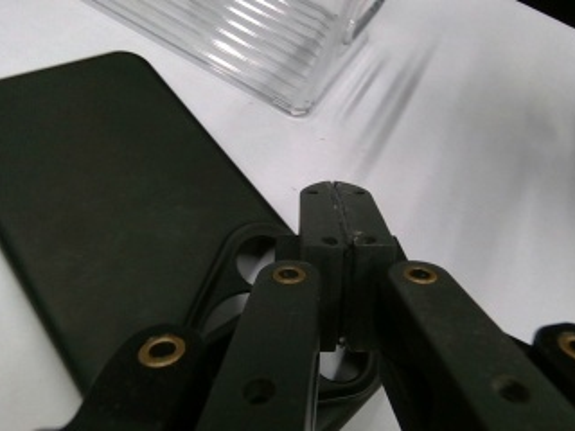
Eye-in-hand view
Please tell me the depth of the spot at pixel (146, 299) as seen from the camera. (in m) No need to be exact.
=> I'd estimate 0.12 m.
Find the difference in distance from the camera, the spot at pixel (6, 345) versus the spot at pixel (281, 268). (in m) No need to be exact.
=> 0.04 m, approximately.
Depth ordering question: the spot at pixel (351, 248) in front of the spot at pixel (554, 318) relative to the camera? Yes or no?
=> Yes
How far does the camera sit from the spot at pixel (333, 103)? (in m) No need to be exact.
=> 0.19 m from the camera.
Say the depth of the spot at pixel (90, 106). (in m) No need to be exact.
=> That's 0.15 m.
Roughly how far is the spot at pixel (6, 345) from the spot at pixel (90, 106) in the actual scene? (in m) No need to be exact.
=> About 0.09 m, straight-line.
